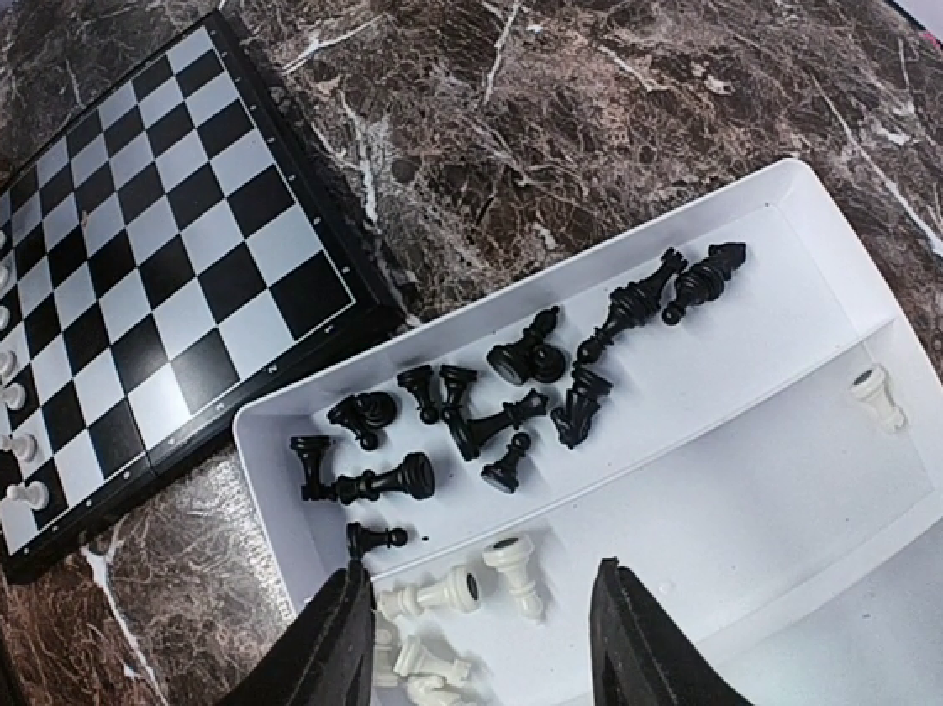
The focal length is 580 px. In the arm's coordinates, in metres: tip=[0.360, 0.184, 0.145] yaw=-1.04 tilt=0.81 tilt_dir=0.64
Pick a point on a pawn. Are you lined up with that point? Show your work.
Pawn: at (501, 474)
Going straight down, the gripper lands at: (520, 552)
Offset right in the picture ≈ -0.007 m
Offset up in the picture ≈ 0.030 m
Picture right, in the arm's axes = (cos(yaw), sin(yaw)) = (cos(-1.04), sin(-1.04)) = (0.506, -0.862)
Picture up, in the arm's axes = (-sin(yaw), cos(yaw)) = (0.862, 0.506)
Move = offset right × picture right + offset up × picture up = -0.007 × (0.506, -0.862) + 0.030 × (0.862, 0.506) = (0.022, 0.021) m
New position = tip + move = (0.360, 0.184) + (0.022, 0.021) = (0.382, 0.205) m
Length of the move = √(0.022² + 0.021²) = 0.030 m
Lined up (within 0.02 m)? 0.030 ≥ 0.02, so no
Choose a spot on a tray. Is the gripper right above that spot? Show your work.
Tray: at (826, 550)
Going straight down, the gripper lands at: (520, 552)
Offset right in the picture ≈ 0.127 m
Offset up in the picture ≈ -0.013 m
Picture right, in the arm's axes = (cos(yaw), sin(yaw)) = (cos(-1.04), sin(-1.04)) = (0.506, -0.862)
Picture up, in the arm's axes = (-sin(yaw), cos(yaw)) = (0.862, 0.506)
Move = offset right × picture right + offset up × picture up = 0.127 × (0.506, -0.862) + (-0.013) × (0.862, 0.506) = (0.053, -0.116) m
New position = tip + move = (0.360, 0.184) + (0.053, -0.116) = (0.413, 0.068) m
Length of the move = √(0.053² + (-0.116)²) = 0.128 m
Lined up (within 0.02 m)? 0.128 ≥ 0.02, so no
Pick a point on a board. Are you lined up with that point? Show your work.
Board: at (187, 268)
Going straight down, the gripper lands at: (520, 552)
Offset right in the picture ≈ -0.164 m
Offset up in the picture ≈ 0.128 m
Picture right, in the arm's axes = (cos(yaw), sin(yaw)) = (cos(-1.04), sin(-1.04)) = (0.506, -0.862)
Picture up, in the arm's axes = (-sin(yaw), cos(yaw)) = (0.862, 0.506)
Move = offset right × picture right + offset up × picture up = -0.164 × (0.506, -0.862) + 0.128 × (0.862, 0.506) = (0.027, 0.206) m
New position = tip + move = (0.360, 0.184) + (0.027, 0.206) = (0.387, 0.390) m
Length of the move = √(0.027² + 0.206²) = 0.208 m
Lined up (within 0.02 m)? 0.208 ≥ 0.02, so no
